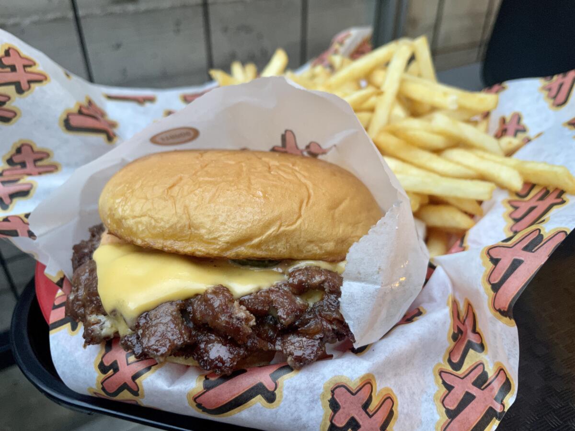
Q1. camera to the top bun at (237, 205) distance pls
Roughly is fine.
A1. Estimated at 0.20m.

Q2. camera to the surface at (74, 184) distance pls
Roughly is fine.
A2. Estimated at 0.25m.

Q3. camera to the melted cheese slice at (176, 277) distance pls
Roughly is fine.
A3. Estimated at 0.20m.

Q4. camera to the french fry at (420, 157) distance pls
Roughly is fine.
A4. Estimated at 0.28m.

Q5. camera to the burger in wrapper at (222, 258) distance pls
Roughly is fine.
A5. Estimated at 0.21m.

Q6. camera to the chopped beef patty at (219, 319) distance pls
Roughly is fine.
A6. Estimated at 0.19m.

